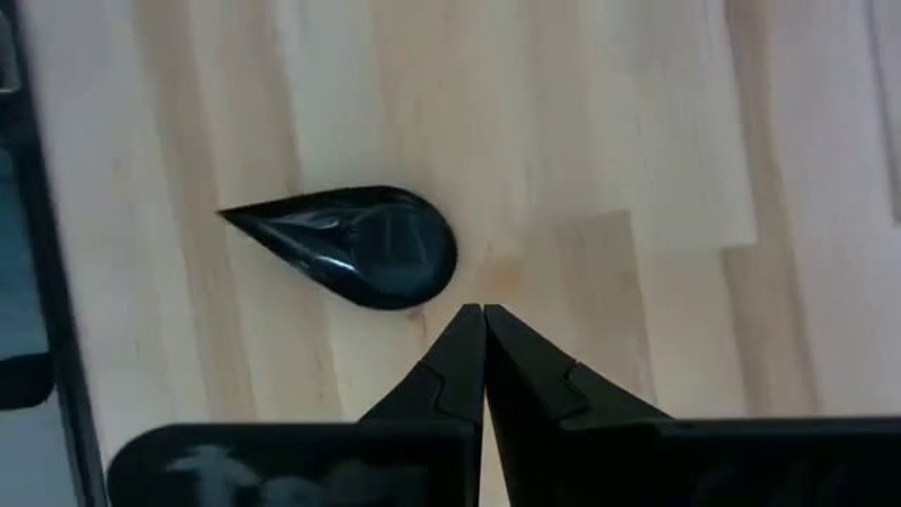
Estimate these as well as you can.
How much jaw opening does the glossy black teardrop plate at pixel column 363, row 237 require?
I'd put it at 41 millimeters.

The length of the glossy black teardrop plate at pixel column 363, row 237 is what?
Maybe 76 millimeters.

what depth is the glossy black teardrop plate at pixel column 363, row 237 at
182 millimeters.

